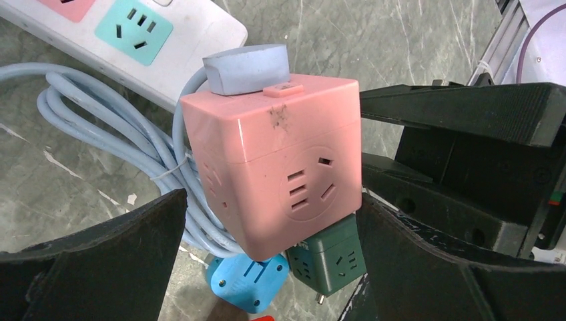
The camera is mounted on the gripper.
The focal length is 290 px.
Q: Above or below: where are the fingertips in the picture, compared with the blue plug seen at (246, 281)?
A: above
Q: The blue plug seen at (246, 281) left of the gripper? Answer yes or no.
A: yes
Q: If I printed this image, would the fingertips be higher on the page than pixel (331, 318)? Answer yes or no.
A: yes
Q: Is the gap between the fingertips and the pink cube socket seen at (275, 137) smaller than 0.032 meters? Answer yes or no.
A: no
